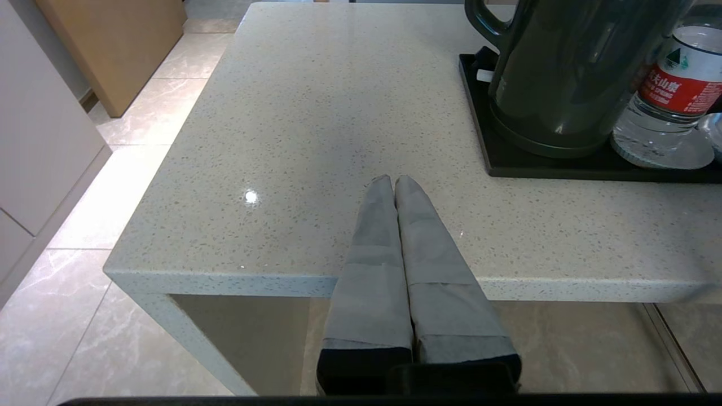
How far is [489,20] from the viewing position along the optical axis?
0.379 metres

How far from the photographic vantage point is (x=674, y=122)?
360mm

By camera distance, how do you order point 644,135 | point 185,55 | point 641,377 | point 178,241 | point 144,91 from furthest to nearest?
point 185,55, point 144,91, point 641,377, point 644,135, point 178,241

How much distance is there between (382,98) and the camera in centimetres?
48.6

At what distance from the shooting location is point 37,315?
48.53 inches

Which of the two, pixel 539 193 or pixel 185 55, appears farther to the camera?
pixel 185 55

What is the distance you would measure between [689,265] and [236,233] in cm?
41.0

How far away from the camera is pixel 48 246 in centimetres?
141.6

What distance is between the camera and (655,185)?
38.3 cm

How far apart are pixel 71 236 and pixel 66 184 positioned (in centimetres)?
22.7

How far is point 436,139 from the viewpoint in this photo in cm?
43.1

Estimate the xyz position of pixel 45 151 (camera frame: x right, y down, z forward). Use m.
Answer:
(-1.198, -0.208, 1.398)

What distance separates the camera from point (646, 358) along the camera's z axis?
1097 mm

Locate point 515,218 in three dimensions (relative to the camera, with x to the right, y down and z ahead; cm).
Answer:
(15.3, 1.2, 35.4)

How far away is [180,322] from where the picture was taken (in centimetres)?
39.9

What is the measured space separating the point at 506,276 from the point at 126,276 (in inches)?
13.11

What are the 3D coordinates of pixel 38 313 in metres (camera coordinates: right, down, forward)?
(-1.086, 0.365, 1.236)

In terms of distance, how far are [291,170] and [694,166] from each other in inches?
16.74

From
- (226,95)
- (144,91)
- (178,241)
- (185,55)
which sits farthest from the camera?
(185,55)

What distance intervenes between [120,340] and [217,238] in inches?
43.99

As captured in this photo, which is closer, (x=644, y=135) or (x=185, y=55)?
(x=644, y=135)

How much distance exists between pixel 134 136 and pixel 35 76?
1.756 ft

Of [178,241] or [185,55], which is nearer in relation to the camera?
[178,241]
